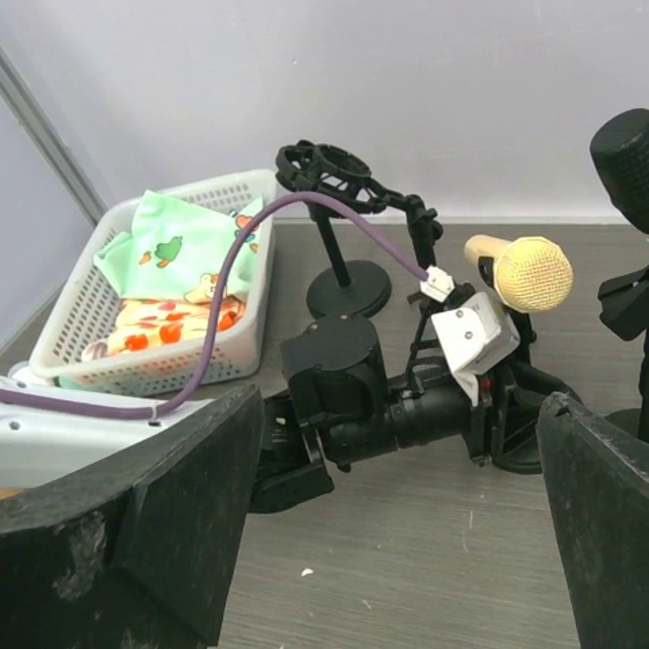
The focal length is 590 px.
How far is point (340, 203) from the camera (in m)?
0.470
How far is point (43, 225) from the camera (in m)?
0.980
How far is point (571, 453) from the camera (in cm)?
11.9
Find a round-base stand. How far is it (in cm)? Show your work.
Position in the image: (358, 298)
Endpoints: (308, 288), (391, 288)
Size in the image = 391 - 308 = 83 px
True size ≈ 11.2 cm
Distance = focal length × true size / size in the image = 590 × 11.2 / 83 = 79.6 cm
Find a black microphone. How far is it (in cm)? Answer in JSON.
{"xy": [641, 161], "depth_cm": 29.7}
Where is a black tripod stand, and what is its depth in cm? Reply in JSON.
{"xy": [318, 168], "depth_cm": 47.5}
